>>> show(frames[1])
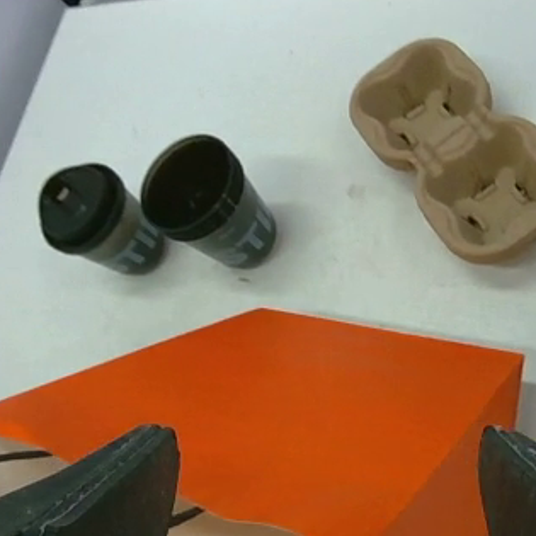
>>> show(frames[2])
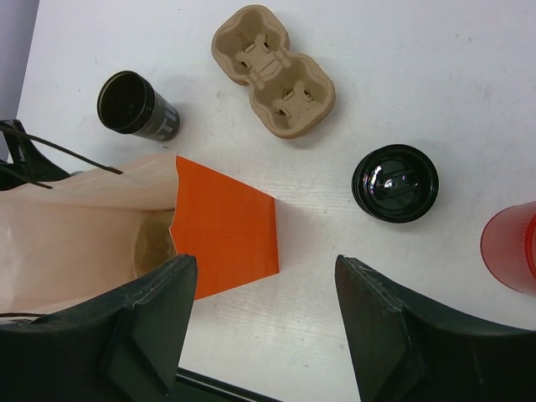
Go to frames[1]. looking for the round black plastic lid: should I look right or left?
left
